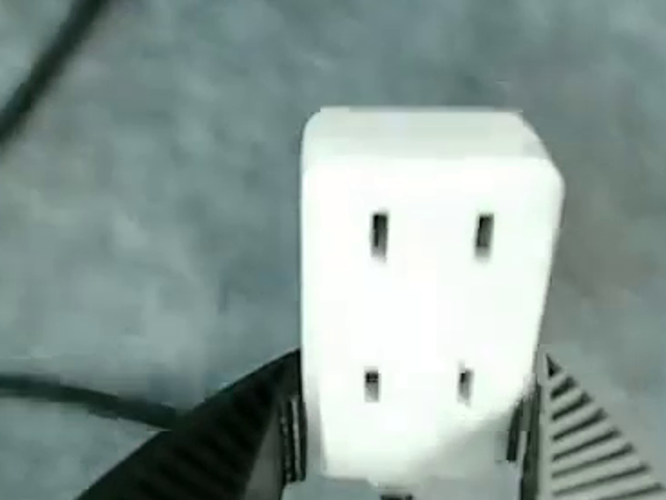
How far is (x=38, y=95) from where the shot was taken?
0.126m

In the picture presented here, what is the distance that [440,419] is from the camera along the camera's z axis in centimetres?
11.6

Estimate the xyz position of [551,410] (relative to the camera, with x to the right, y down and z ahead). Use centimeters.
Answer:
(2.9, 2.1, 10.8)

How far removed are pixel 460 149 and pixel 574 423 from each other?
38 millimetres

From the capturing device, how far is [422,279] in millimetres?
106

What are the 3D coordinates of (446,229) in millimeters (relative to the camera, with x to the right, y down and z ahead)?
(14, -3, 103)

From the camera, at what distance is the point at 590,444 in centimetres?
10.1

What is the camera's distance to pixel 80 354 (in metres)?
0.149

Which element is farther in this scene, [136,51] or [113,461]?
[113,461]

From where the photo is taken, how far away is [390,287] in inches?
4.22

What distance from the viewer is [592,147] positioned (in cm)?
13.4

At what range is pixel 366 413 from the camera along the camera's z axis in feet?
0.382

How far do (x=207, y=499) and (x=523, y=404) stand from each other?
0.047 m

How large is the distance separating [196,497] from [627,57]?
0.298 feet

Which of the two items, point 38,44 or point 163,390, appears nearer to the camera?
point 38,44

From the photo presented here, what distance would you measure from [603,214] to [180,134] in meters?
0.072

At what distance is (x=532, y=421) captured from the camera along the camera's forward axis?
4.32 inches

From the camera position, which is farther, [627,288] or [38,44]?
[627,288]

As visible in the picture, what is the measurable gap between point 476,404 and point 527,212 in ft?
0.099

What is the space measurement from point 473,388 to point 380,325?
1.7 cm

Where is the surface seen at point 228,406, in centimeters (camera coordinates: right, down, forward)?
(-1.4, 2.1, 11.2)
